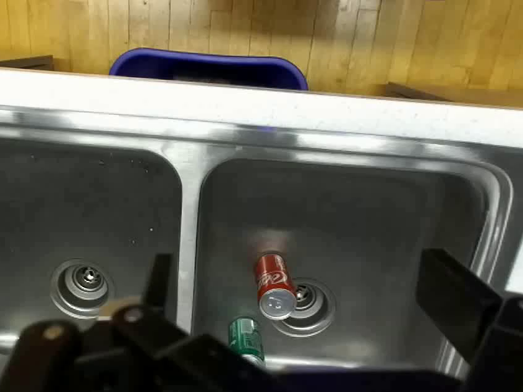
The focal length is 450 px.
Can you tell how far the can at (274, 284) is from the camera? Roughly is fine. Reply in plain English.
The estimated depth of the can at (274, 284) from the camera is 64cm.
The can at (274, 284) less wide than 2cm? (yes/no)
no
